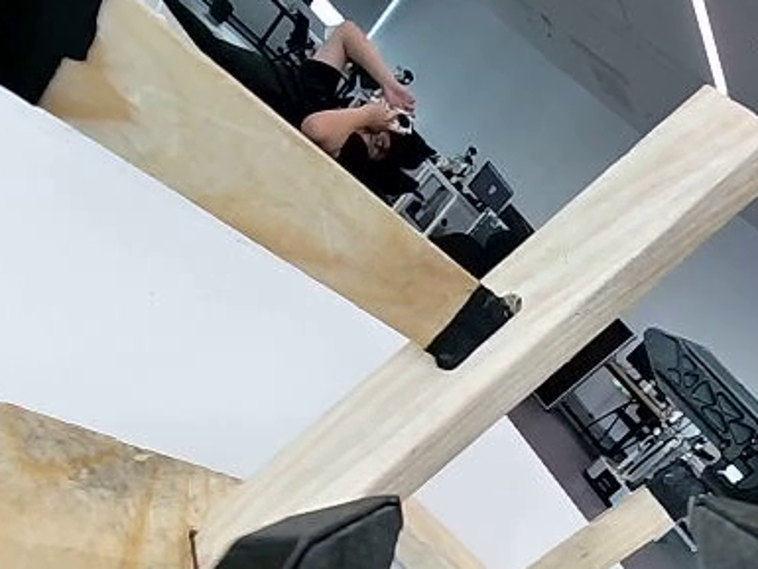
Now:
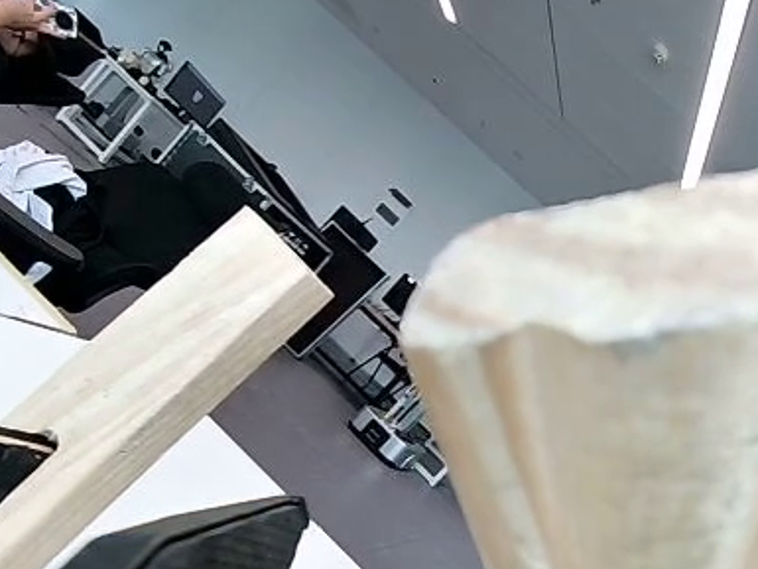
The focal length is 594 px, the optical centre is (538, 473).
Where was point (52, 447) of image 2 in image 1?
[516, 308]
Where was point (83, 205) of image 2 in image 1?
hidden
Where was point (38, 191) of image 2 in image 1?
hidden
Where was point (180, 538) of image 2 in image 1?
on the gripper
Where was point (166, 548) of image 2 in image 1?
on the gripper
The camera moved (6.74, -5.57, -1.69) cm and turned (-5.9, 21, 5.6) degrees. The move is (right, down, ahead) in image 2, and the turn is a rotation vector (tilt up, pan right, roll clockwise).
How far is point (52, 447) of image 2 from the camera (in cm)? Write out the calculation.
Same point in image 1: (516, 308)
Lens distortion: small
Corrected for the turn = (516, 308) rotated by (5.9, -21, -5.6) degrees = (257, 235)
Parallax in y = 235 - 447 = -212 px
Pixels from centre = 235 - 473 = -238 px
Depth = (focal length * move down - pixels from centre * move ahead) / parallax = (594 * (-5.57) - (-238) * (-1.69)) / (-212) = (-3308.58 - 402.22) / (-212) = -3710.8 / (-212) = 17.5 cm
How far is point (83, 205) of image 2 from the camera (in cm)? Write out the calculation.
Same point in image 1: hidden, so can't triangulate
Depth: about 134.9 cm
